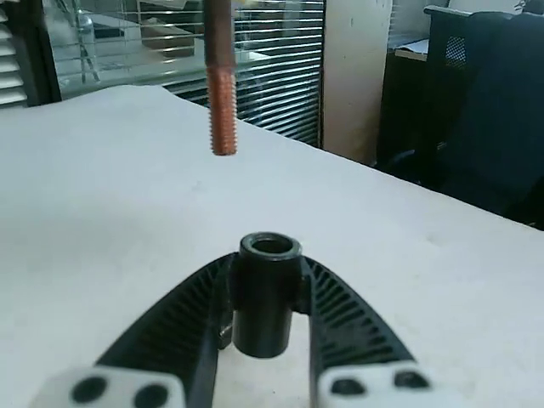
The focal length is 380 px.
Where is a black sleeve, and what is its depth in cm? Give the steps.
Location: (264, 320)
Opposite edges: (269, 232), (269, 357)
Size in pixels = 357 - 232 = 125 px
Actual size ≈ 4.3 cm
Depth = focal length · actual size / size in pixels = 380 · 4.3 / 125 = 13.1 cm
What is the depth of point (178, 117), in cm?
60.7
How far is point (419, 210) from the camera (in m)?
0.45
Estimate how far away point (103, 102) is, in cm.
62.2
